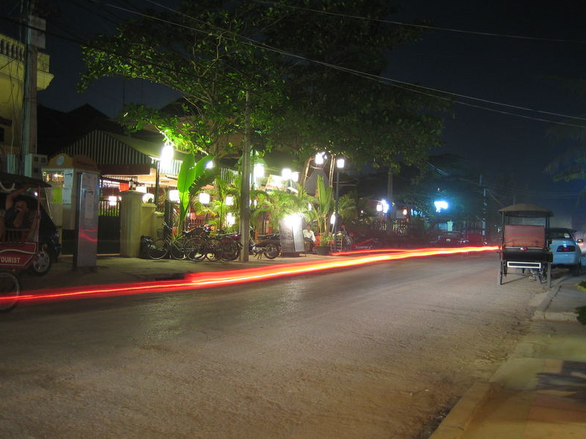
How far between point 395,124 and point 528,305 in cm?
1306

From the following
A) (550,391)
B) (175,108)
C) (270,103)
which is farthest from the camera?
(175,108)

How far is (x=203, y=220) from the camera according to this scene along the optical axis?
90.5ft

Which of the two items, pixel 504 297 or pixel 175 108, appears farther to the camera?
pixel 175 108

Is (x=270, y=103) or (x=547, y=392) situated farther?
(x=270, y=103)

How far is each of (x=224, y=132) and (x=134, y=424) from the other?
723 inches

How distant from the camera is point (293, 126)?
78.6 feet

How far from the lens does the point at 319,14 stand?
69.1 feet

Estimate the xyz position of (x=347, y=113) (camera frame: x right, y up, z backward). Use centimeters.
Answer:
(241, 465, -2283)

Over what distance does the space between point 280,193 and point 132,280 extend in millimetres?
11929

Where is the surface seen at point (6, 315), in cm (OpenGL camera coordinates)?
(-488, -164, -885)

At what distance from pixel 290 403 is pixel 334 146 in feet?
67.5

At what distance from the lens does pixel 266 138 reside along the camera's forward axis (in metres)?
25.0

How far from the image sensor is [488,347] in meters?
7.79

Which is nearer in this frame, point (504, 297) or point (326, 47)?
point (504, 297)

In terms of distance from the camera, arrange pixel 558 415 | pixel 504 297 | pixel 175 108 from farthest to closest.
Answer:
pixel 175 108 → pixel 504 297 → pixel 558 415

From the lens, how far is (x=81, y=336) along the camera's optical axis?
7329 millimetres

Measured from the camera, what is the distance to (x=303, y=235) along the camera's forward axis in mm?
26344

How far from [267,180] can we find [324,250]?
223 inches

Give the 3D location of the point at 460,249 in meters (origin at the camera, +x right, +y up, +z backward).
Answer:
(13.18, -2.39, -40.91)

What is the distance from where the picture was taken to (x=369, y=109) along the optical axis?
75.1ft

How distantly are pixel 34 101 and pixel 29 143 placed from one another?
1.06 meters

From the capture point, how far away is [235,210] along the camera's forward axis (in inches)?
938
